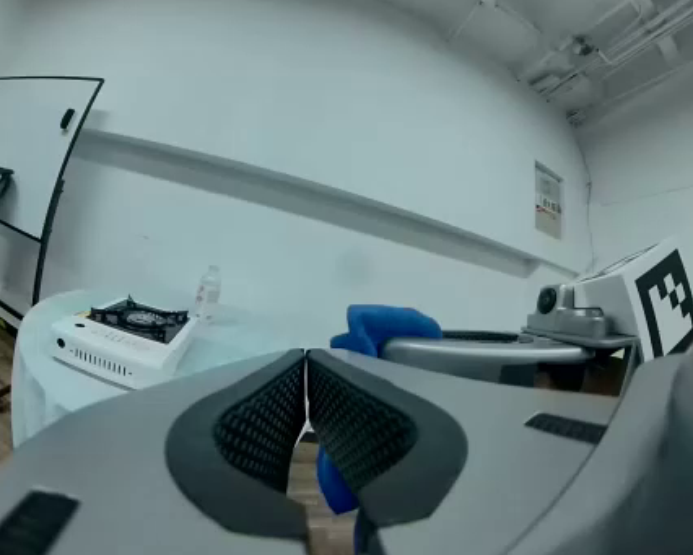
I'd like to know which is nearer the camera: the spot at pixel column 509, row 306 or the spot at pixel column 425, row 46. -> the spot at pixel column 425, row 46
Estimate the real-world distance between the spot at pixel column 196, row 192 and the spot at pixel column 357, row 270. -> about 98.2 centimetres
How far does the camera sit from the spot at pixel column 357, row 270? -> about 138.1 centimetres
